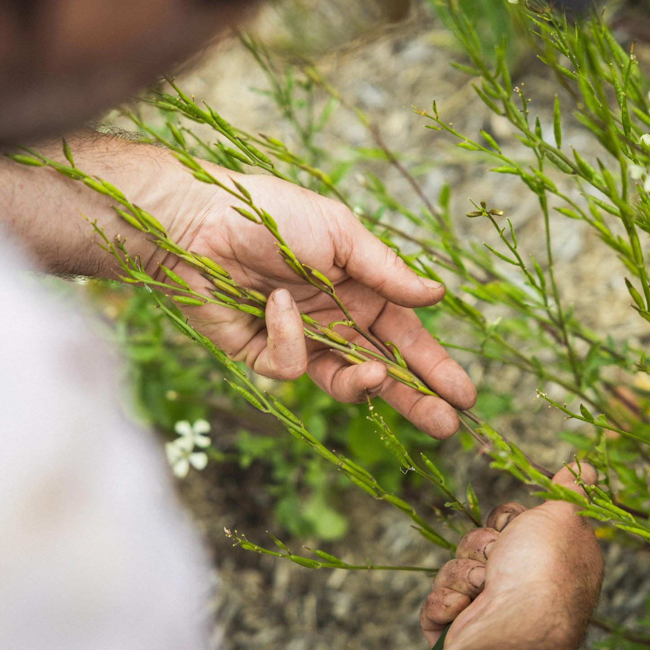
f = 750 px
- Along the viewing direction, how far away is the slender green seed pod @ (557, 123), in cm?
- The camera is 41.8 cm from the slender green seed pod @ (557, 123).
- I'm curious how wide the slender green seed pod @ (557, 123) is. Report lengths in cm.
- Roughly 0.4 cm.
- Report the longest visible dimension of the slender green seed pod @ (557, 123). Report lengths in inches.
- Approximately 1.2 in.
